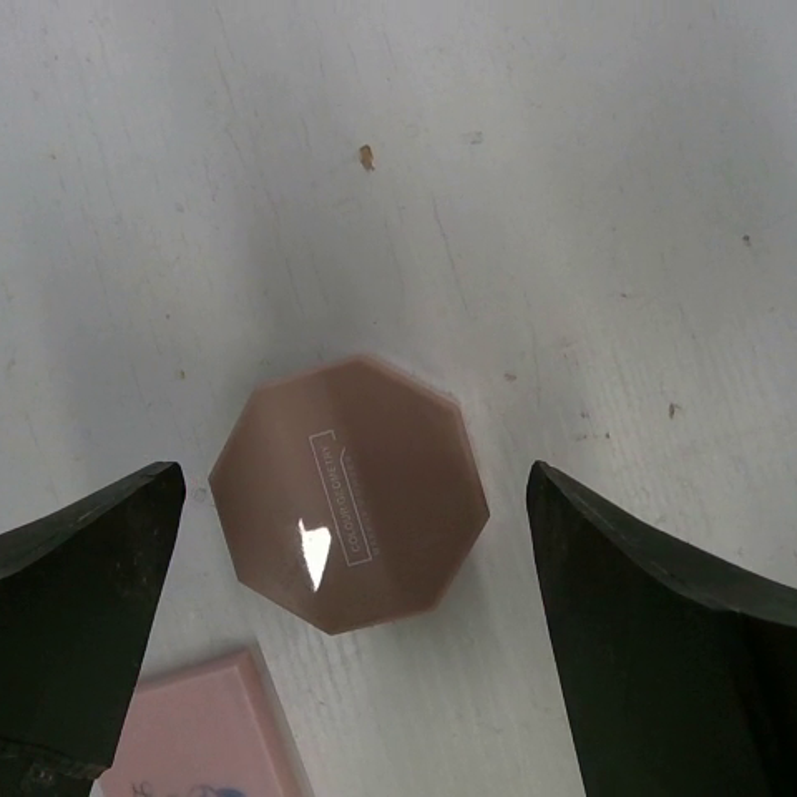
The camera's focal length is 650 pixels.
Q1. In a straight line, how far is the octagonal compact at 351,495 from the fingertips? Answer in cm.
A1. Roughly 0.4 cm.

